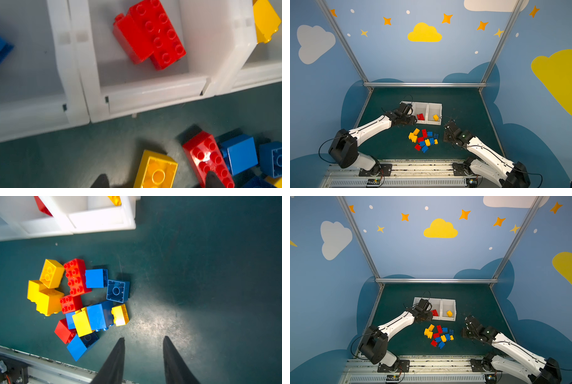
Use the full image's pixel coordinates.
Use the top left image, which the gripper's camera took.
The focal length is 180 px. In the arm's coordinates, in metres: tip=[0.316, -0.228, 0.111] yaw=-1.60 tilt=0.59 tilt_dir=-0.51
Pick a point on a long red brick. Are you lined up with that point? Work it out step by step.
Long red brick: pixel (207, 160)
Going straight down, the gripper lands at: (126, 125)
Error right in the image ≈ 0.086 m
Error up in the image ≈ -0.039 m
Image right, in the arm's axes = (cos(yaw), sin(yaw)) = (cos(-1.60), sin(-1.60)) = (-0.029, -1.000)
Image up, in the arm's axes = (-sin(yaw), cos(yaw)) = (1.000, -0.029)
Move = error right * image right + error up * image up = 0.086 * (-0.029, -1.000) + (-0.039) * (1.000, -0.029) = (-0.041, -0.085) m
Goal = tip + move = (0.316, -0.228) + (-0.041, -0.085) = (0.275, -0.313) m
Length of the move = sqrt((-0.041)^2 + (-0.085)^2) = 0.094 m
Lined up (within 0.02 m)? 0.094 >= 0.02, so no
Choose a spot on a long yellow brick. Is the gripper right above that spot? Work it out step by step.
Long yellow brick: pixel (154, 182)
Going straight down, the gripper lands at: (126, 125)
Error right in the image ≈ 0.024 m
Error up in the image ≈ -0.048 m
Image right, in the arm's axes = (cos(yaw), sin(yaw)) = (cos(-1.60), sin(-1.60)) = (-0.029, -1.000)
Image up, in the arm's axes = (-sin(yaw), cos(yaw)) = (1.000, -0.029)
Move = error right * image right + error up * image up = 0.024 * (-0.029, -1.000) + (-0.048) * (1.000, -0.029) = (-0.049, -0.023) m
Goal = tip + move = (0.316, -0.228) + (-0.049, -0.023) = (0.267, -0.251) m
Length of the move = sqrt((-0.049)^2 + (-0.023)^2) = 0.054 m
Lined up (within 0.02 m)? 0.054 >= 0.02, so no
